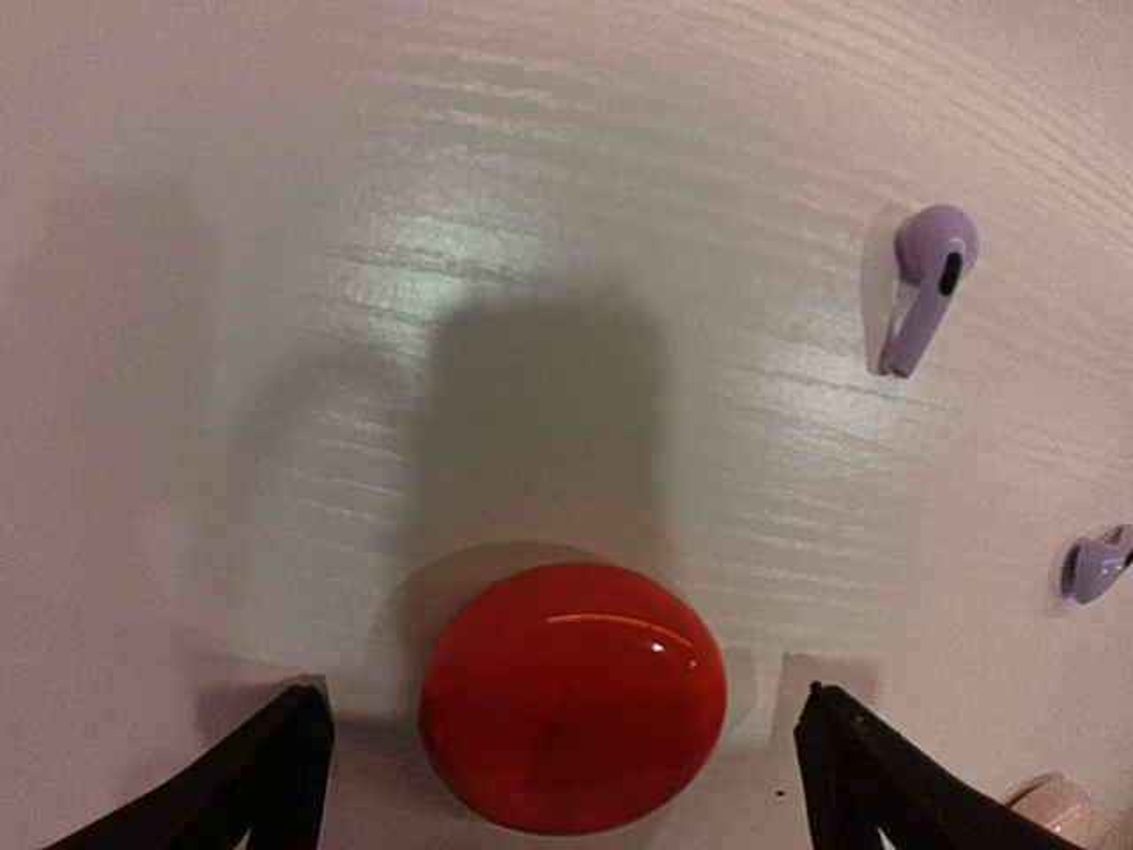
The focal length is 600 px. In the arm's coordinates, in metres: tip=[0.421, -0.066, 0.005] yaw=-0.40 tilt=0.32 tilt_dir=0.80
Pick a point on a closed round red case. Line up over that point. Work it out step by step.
Closed round red case: pixel (570, 696)
Spot straight below the gripper: (562, 728)
Error right in the picture ≈ 0.001 m
Error up in the picture ≈ 0.013 m
Picture right, in the arm's axes = (cos(yaw), sin(yaw)) = (cos(-0.40), sin(-0.40)) = (0.921, -0.389)
Picture up, in the arm's axes = (-sin(yaw), cos(yaw)) = (0.389, 0.921)
Move = error right × picture right + error up × picture up = 0.001 × (0.921, -0.389) + 0.013 × (0.389, 0.921) = (0.006, 0.012) m
Target = tip + move = (0.421, -0.066) + (0.006, 0.012) = (0.427, -0.054) m
Length of the move = √(0.006² + 0.012²) = 0.013 m
Lined up before the move (within 0.02 m)? 0.013 < 0.02, so yes
